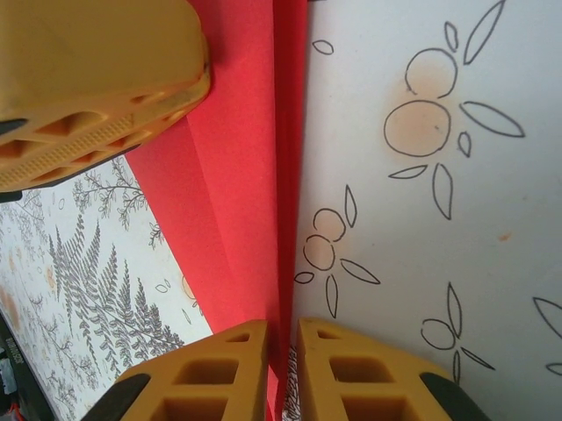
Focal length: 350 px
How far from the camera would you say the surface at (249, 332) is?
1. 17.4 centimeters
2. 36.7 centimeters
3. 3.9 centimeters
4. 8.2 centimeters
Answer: 4
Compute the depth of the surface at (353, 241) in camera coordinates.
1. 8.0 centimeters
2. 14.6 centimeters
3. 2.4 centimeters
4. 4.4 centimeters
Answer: 1
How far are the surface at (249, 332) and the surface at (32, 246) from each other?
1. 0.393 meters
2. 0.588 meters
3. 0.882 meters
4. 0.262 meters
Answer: 4
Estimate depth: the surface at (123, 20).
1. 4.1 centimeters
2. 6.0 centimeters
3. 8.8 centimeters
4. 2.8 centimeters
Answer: 2
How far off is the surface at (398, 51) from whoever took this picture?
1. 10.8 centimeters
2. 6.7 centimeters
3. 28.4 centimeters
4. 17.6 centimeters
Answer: 2
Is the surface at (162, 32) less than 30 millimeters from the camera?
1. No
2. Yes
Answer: 1
